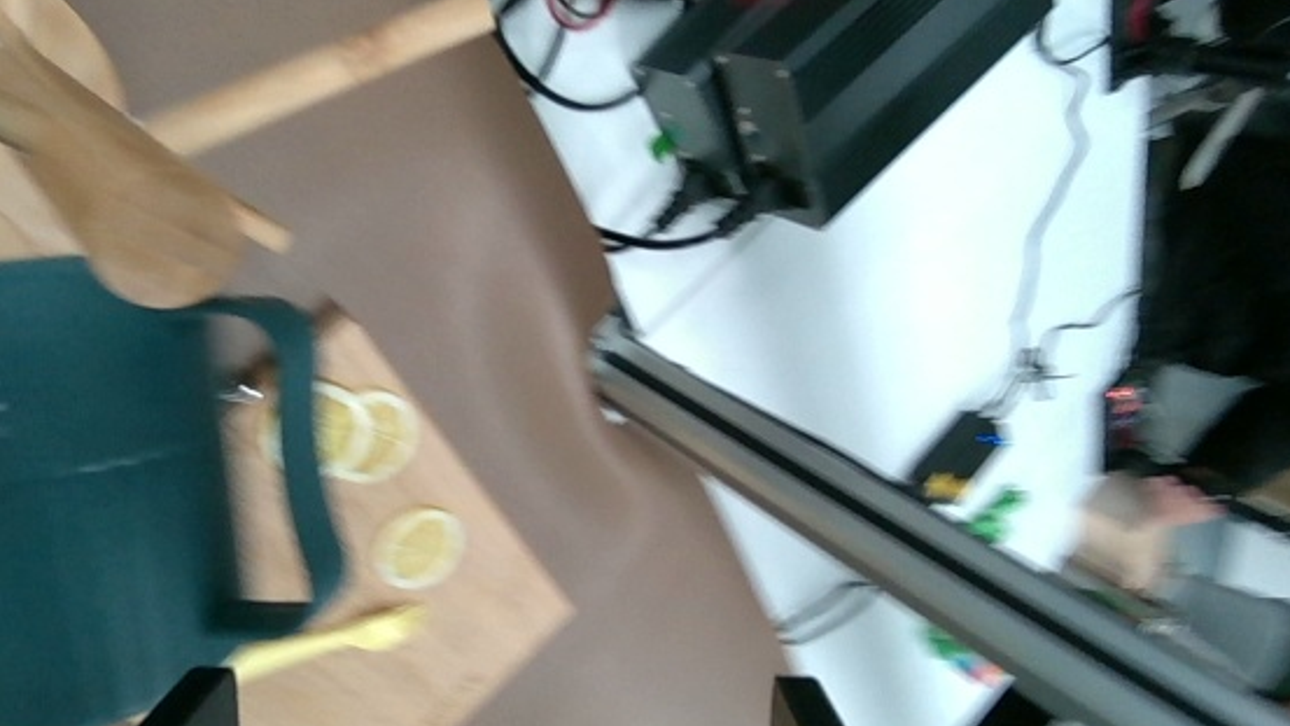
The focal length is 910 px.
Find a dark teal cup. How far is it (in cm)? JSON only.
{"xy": [29, 414], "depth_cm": 15.9}
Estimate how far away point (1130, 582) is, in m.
1.41
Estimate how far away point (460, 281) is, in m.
0.54
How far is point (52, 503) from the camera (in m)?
0.16
